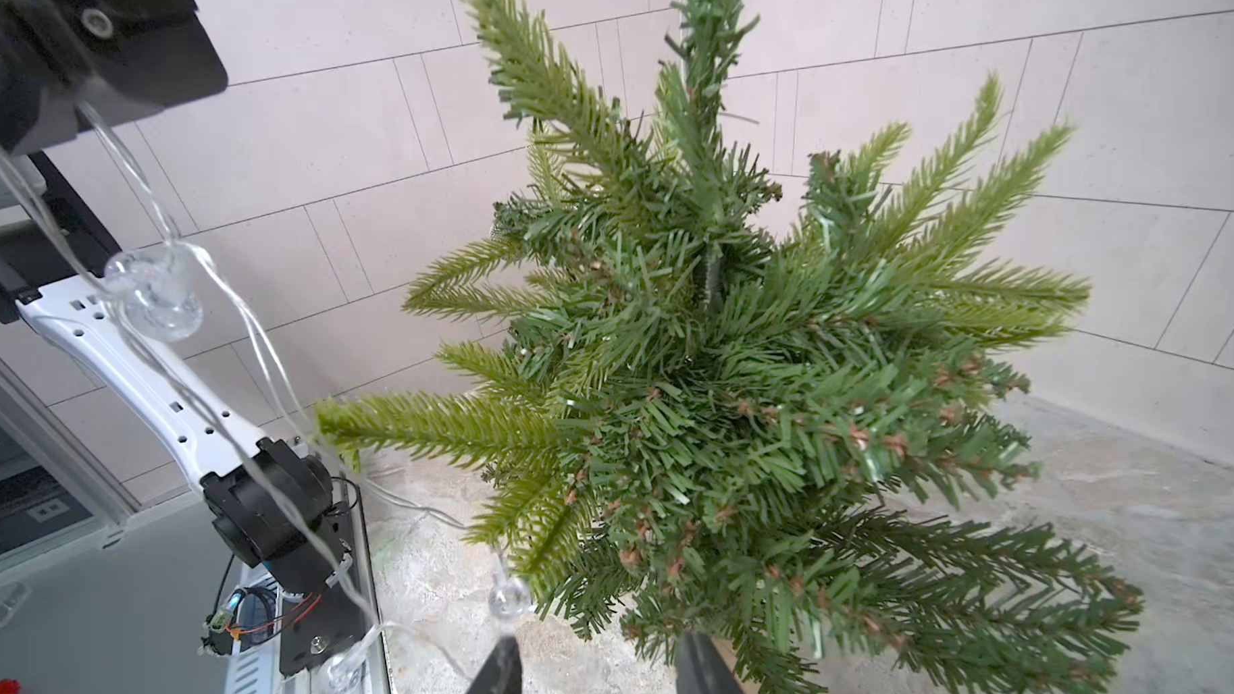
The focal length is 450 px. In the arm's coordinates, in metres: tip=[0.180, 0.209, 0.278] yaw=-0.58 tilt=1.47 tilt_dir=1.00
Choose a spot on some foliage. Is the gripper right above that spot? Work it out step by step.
Foliage: pixel (730, 383)
Going straight down, the gripper lands: below the picture
Error right in the picture ≈ 0.046 m
Error up in the picture ≈ 0.085 m
Picture right, in the arm's axes = (cos(yaw), sin(yaw)) = (cos(-0.58), sin(-0.58)) = (0.836, -0.548)
Picture up, in the arm's axes = (-sin(yaw), cos(yaw)) = (0.548, 0.836)
Move = error right × picture right + error up × picture up = 0.046 × (0.836, -0.548) + 0.085 × (0.548, 0.836) = (0.085, 0.046) m
New position = tip + move = (0.180, 0.209) + (0.085, 0.046) = (0.265, 0.255) m
Length of the move = √(0.085² + 0.046²) = 0.097 m
Lined up (within 0.02 m)? 0.097 ≥ 0.02, so no
